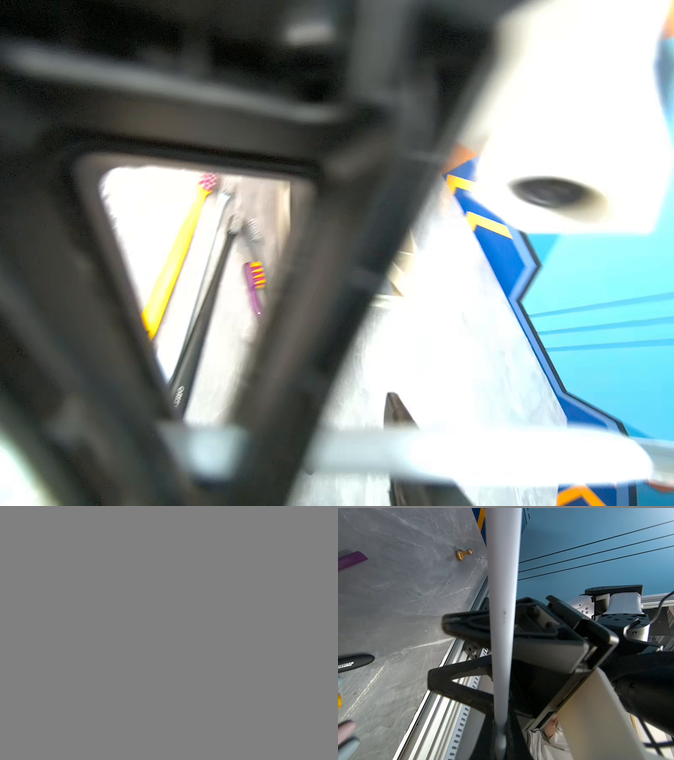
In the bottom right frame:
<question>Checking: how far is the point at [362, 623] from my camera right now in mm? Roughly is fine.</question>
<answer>178 mm</answer>
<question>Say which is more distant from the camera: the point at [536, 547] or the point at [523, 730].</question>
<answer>The point at [536, 547]</answer>
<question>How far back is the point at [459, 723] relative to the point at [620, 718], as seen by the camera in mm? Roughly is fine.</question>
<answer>255 mm</answer>
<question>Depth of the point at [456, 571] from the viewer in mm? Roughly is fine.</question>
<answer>343 mm</answer>
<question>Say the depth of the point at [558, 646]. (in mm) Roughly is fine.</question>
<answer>82 mm</answer>
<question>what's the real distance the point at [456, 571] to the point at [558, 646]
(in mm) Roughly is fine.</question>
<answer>339 mm</answer>
